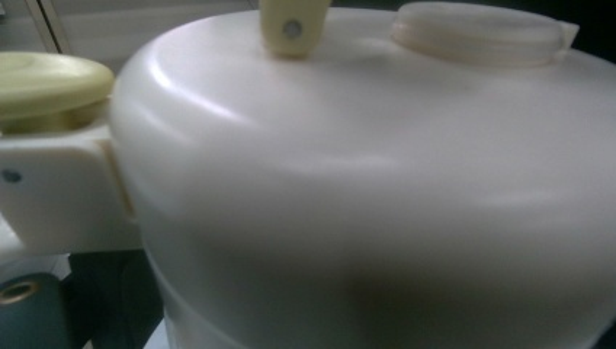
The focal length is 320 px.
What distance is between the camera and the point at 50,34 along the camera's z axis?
1.055 m

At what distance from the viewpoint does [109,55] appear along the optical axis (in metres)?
1.199

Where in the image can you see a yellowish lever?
(291, 28)

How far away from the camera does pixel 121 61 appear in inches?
48.62

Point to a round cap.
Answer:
(480, 34)

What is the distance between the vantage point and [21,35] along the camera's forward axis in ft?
3.309

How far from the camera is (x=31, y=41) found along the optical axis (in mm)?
1031

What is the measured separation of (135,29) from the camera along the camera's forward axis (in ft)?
3.999

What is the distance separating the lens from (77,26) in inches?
43.34
